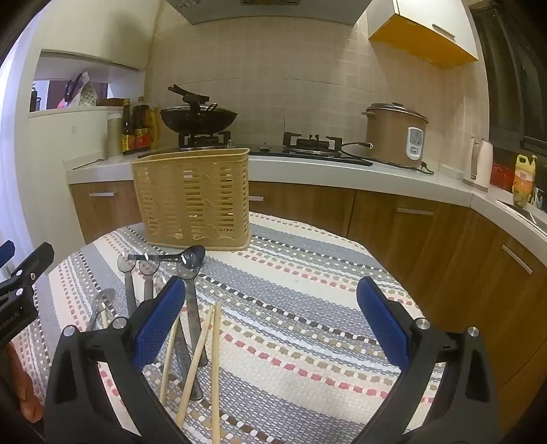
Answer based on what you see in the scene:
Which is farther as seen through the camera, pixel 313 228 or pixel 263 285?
pixel 313 228

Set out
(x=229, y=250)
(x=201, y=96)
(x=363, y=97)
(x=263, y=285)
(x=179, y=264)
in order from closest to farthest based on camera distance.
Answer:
(x=263, y=285) → (x=179, y=264) → (x=229, y=250) → (x=201, y=96) → (x=363, y=97)

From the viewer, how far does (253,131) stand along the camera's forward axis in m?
1.001

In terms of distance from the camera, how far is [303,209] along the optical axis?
53.5 cm

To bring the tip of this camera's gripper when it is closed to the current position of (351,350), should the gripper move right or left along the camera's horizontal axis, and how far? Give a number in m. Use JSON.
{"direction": "right", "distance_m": 0.075}

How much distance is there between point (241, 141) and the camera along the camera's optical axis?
1.023 metres

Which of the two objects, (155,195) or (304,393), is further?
(155,195)

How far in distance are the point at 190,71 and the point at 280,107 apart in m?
0.551

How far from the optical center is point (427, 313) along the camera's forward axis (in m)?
0.687

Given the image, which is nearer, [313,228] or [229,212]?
[229,212]

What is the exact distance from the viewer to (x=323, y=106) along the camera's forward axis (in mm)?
930

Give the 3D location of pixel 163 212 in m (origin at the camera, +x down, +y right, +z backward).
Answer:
(-0.015, -0.170, -0.299)

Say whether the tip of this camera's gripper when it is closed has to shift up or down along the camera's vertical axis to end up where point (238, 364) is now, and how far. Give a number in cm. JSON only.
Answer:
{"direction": "down", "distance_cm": 9.1}

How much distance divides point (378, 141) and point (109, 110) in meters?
1.209

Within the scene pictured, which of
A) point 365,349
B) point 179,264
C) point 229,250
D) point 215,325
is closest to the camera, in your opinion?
point 365,349

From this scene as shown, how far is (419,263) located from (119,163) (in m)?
1.022

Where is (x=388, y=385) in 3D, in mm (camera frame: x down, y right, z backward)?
(146, 104, -123)

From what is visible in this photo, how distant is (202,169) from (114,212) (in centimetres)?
53.8

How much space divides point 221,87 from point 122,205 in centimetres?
76.3

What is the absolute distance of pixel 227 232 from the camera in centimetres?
31.4

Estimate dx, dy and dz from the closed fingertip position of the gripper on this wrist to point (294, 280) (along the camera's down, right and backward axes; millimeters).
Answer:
(39, 28, -134)

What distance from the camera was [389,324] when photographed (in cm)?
6.9

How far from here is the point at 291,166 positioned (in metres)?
0.474

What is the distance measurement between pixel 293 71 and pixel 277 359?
1.132m

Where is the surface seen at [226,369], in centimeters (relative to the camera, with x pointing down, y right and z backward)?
(13.0, -4.0, -14.9)

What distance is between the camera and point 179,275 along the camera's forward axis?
263mm

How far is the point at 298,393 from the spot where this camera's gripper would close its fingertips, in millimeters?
106
